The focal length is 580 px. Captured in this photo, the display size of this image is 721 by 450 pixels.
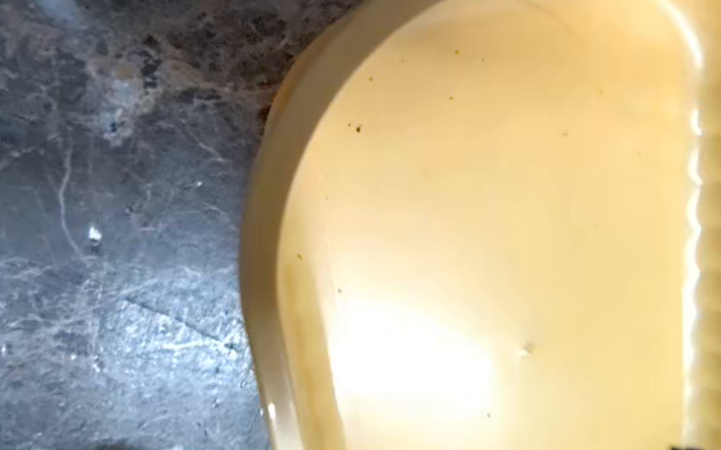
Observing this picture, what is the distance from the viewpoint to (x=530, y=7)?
0.509ft

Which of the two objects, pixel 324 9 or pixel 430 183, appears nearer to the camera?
pixel 324 9

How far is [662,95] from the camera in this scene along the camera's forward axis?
0.578 ft

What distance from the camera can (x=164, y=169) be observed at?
147 mm

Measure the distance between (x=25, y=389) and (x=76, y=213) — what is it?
1.82 inches

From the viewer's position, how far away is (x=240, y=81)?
14.4 cm

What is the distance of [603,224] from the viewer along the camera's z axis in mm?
187

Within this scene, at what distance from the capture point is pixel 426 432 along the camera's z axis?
0.20 meters

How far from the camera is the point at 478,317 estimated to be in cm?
18.6

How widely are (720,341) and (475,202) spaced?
0.11 meters

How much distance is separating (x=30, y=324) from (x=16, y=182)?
0.04 metres

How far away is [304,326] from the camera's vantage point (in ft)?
0.55

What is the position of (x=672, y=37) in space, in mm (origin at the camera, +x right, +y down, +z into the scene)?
(93, -53, 168)

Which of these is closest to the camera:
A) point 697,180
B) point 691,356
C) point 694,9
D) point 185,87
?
point 185,87

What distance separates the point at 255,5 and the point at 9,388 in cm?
11.0

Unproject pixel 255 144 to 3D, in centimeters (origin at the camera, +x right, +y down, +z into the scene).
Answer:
(-2.7, -2.0, 15.1)

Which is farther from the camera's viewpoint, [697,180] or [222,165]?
[697,180]

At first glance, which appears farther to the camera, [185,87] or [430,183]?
[430,183]

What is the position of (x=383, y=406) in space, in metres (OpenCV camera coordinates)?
(0.007, 0.051, 0.187)

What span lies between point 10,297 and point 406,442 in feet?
0.40

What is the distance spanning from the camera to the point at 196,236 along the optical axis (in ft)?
0.51

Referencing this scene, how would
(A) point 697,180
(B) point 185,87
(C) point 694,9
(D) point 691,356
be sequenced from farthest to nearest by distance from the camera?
1. (D) point 691,356
2. (A) point 697,180
3. (C) point 694,9
4. (B) point 185,87

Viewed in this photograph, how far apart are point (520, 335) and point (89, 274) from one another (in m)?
0.13
